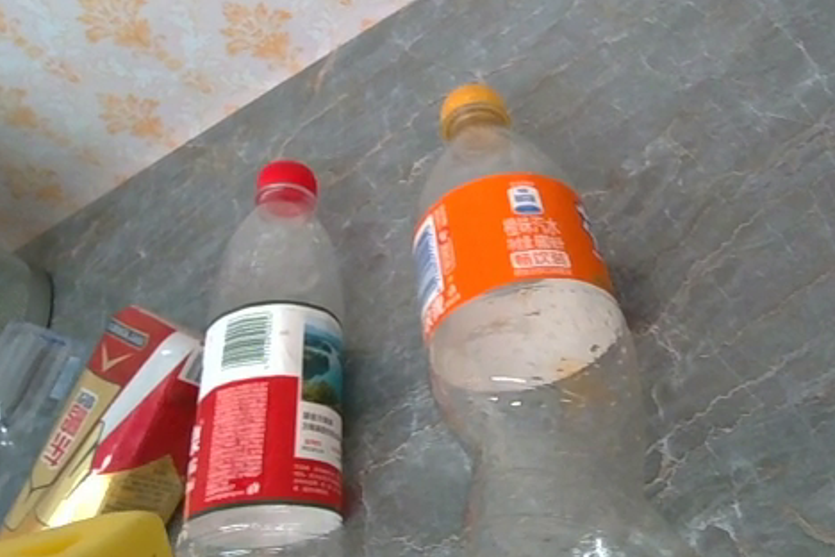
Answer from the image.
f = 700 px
Suppose the picture is rotated 180 degrees. Which side of the gripper would the red-labelled bottle at (266, 415) then be on, left or right?
right

Within the frame, could more equal-width items be lined up side by side to the left of the red-labelled bottle at (266, 415) than to its right?
no

